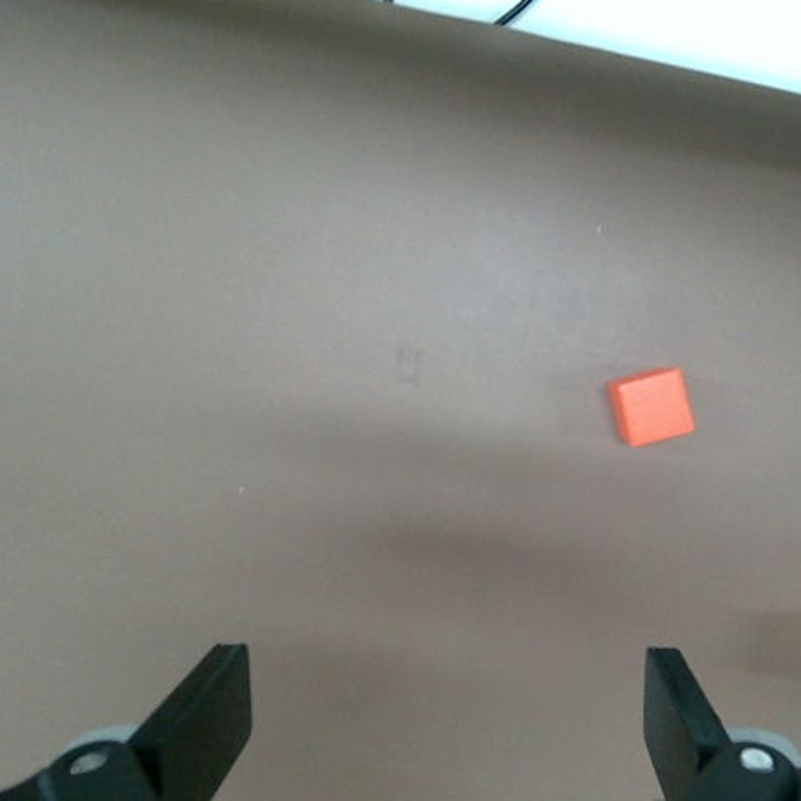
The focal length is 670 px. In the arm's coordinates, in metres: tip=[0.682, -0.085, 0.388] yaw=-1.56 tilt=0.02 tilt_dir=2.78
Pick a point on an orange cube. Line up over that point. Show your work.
Orange cube: pixel (649, 400)
Going straight down, the gripper lands at: (483, 432)
Gap right in the image ≈ 0.128 m
Gap up in the image ≈ 0.029 m
Image right, in the arm's axes = (cos(yaw), sin(yaw)) = (cos(-1.56), sin(-1.56)) = (0.011, -1.000)
Image up, in the arm's axes = (-sin(yaw), cos(yaw)) = (1.000, 0.011)
Move = gap right × image right + gap up × image up = 0.128 × (0.011, -1.000) + 0.029 × (1.000, 0.011) = (0.030, -0.128) m
Target = tip + move = (0.682, -0.085) + (0.030, -0.128) = (0.712, -0.213) m
Distance to move = √(0.030² + (-0.128)²) = 0.131 m
Lined up before the move (within 0.02 m)? 0.131 ≥ 0.02, so no
